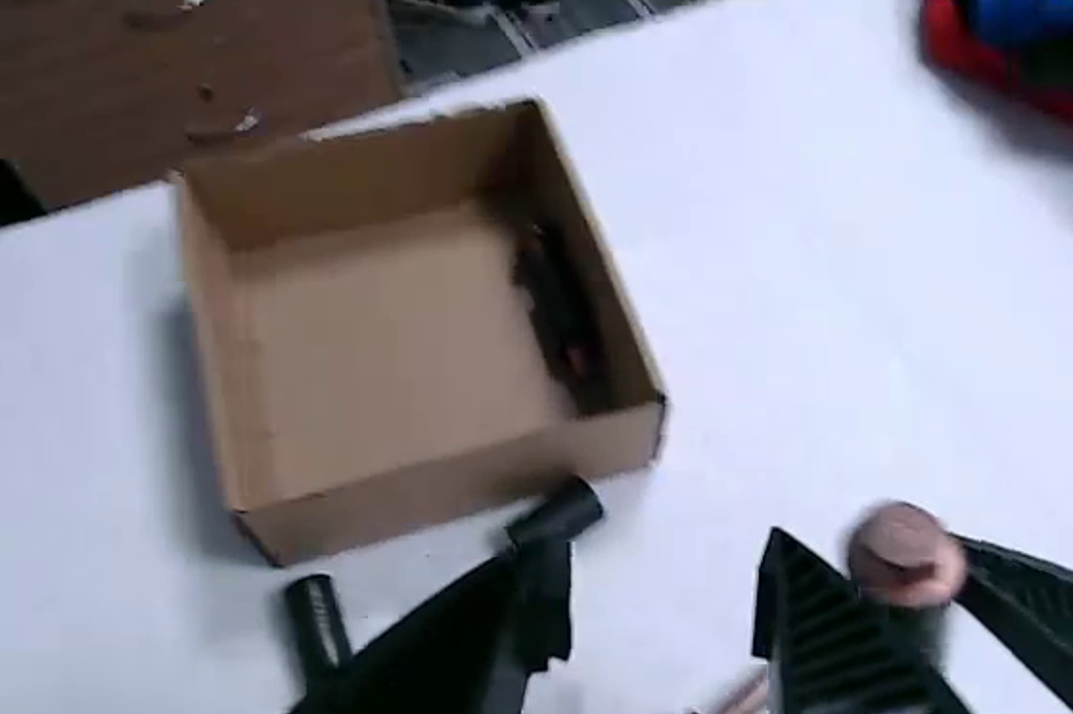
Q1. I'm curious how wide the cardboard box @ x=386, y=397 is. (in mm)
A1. 151 millimeters

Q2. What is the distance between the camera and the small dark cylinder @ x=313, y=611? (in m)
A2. 0.298 meters

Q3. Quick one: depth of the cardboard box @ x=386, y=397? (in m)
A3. 0.354 meters

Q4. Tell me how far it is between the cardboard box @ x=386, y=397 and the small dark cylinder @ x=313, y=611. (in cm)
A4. 9.5 centimeters

